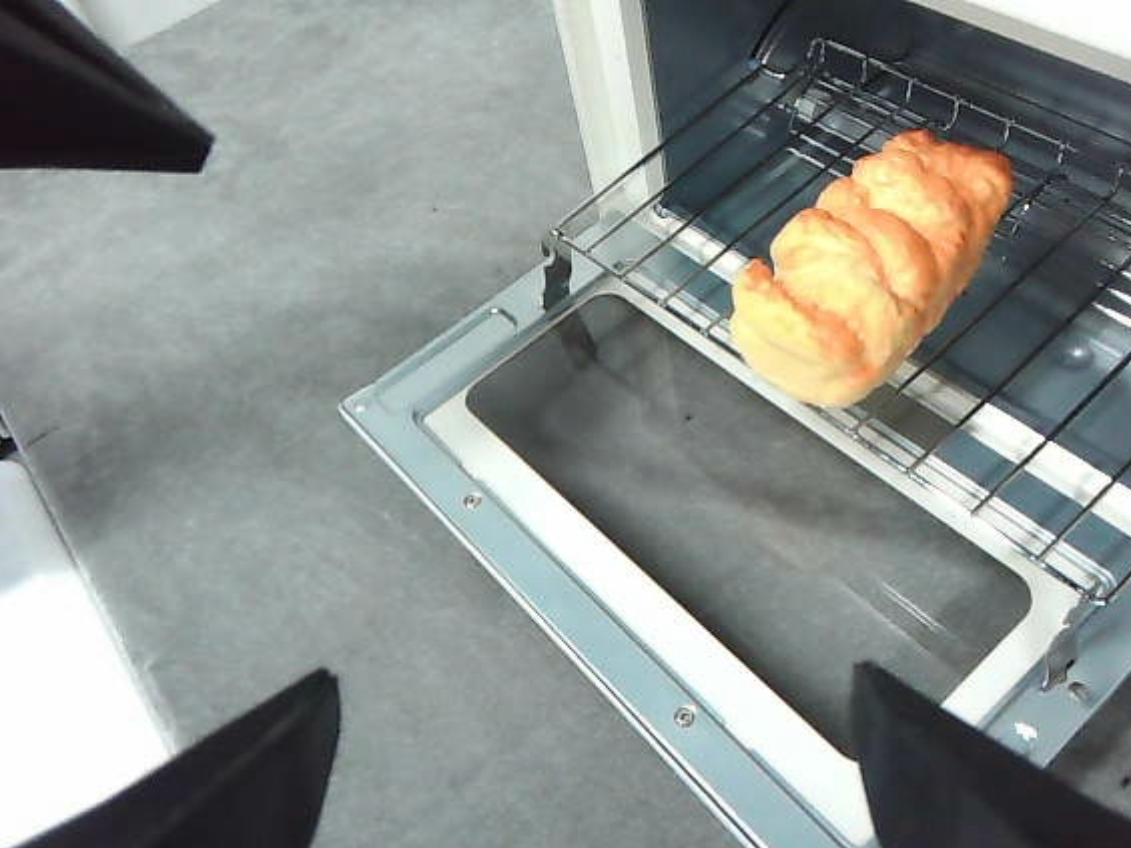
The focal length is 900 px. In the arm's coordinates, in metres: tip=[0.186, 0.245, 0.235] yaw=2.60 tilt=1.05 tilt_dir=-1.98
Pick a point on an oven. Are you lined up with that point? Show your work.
Oven: at (989, 530)
Going straight down, the gripper lands: below the image
Gap right in the image ≈ 0.106 m
Gap up in the image ≈ 0.133 m
Image right, in the arm's axes = (cos(yaw), sin(yaw)) = (cos(2.60), sin(2.60)) = (-0.857, 0.516)
Image up, in the arm's axes = (-sin(yaw), cos(yaw)) = (-0.516, -0.857)
Move = gap right × image right + gap up × image up = 0.106 × (-0.857, 0.516) + 0.133 × (-0.516, -0.857) = (-0.159, -0.059) m
New position = tip + move = (0.186, 0.245) + (-0.159, -0.059) = (0.027, 0.186) m
Length of the move = √((-0.159)² + (-0.059)²) = 0.170 m
Lined up (within 0.02 m)? 0.170 ≥ 0.02, so no
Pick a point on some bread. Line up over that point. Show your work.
Bread: at (879, 259)
Going straight down, the gripper lands: below the image
Gap right in the image ≈ 0.071 m
Gap up in the image ≈ 0.178 m
Image right, in the arm's axes = (cos(yaw), sin(yaw)) = (cos(2.60), sin(2.60)) = (-0.857, 0.516)
Image up, in the arm's axes = (-sin(yaw), cos(yaw)) = (-0.516, -0.857)
Move = gap right × image right + gap up × image up = 0.071 × (-0.857, 0.516) + 0.178 × (-0.516, -0.857) = (-0.153, -0.116) m
New position = tip + move = (0.186, 0.245) + (-0.153, -0.116) = (0.033, 0.129) m
Length of the move = √((-0.153)² + (-0.116)²) = 0.192 m
Lined up to begin with (within 0.02 m)? 0.192 ≥ 0.02, so no
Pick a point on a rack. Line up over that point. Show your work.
Rack: at (1055, 401)
Going straight down, the gripper lands: below the image
Gap right in the image ≈ 0.144 m
Gap up in the image ≈ 0.191 m
Image right, in the arm's axes = (cos(yaw), sin(yaw)) = (cos(2.60), sin(2.60)) = (-0.857, 0.516)
Image up, in the arm's axes = (-sin(yaw), cos(yaw)) = (-0.516, -0.857)
Move = gap right × image right + gap up × image up = 0.144 × (-0.857, 0.516) + 0.191 × (-0.516, -0.857) = (-0.222, -0.089) m
New position = tip + move = (0.186, 0.245) + (-0.222, -0.089) = (-0.036, 0.156) m
Length of the move = √((-0.222)² + (-0.089)²) = 0.239 m
Lined up to begin with (within 0.02 m)? 0.239 ≥ 0.02, so no
